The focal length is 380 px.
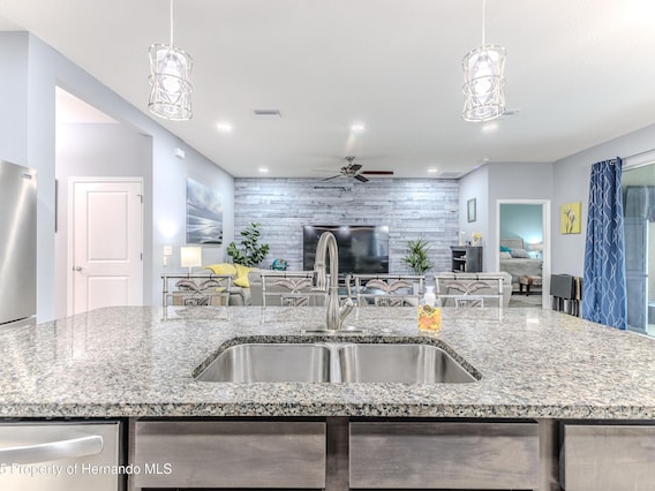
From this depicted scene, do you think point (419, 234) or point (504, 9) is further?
point (419, 234)

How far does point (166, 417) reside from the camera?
72 cm

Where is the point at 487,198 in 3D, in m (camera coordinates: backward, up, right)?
(-6.48, 0.80, 2.75)

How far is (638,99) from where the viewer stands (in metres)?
3.60

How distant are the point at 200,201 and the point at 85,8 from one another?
369 cm

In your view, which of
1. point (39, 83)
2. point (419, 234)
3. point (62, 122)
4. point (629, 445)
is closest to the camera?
point (629, 445)

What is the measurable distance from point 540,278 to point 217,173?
6849 millimetres

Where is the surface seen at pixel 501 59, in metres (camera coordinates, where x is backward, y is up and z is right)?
(-1.59, 0.79, 0.73)

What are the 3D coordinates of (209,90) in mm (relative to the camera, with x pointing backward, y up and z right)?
(-3496, 1420, -1081)

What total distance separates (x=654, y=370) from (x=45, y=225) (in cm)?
348

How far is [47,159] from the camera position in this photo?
2854 mm

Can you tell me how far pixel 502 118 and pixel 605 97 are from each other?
94cm

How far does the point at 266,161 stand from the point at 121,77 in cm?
329

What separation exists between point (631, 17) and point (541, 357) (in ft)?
8.18

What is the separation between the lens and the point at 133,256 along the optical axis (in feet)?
15.1

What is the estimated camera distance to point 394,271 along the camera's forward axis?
7.89 metres

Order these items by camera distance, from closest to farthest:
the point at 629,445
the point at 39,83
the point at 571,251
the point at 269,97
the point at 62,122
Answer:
the point at 629,445 → the point at 39,83 → the point at 269,97 → the point at 62,122 → the point at 571,251

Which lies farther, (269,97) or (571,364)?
(269,97)

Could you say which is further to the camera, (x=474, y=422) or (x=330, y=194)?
(x=330, y=194)

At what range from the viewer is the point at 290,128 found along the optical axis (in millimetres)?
4619

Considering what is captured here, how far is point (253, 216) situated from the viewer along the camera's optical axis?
8.00 meters

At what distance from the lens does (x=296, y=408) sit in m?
0.70

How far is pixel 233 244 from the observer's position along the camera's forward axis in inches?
297
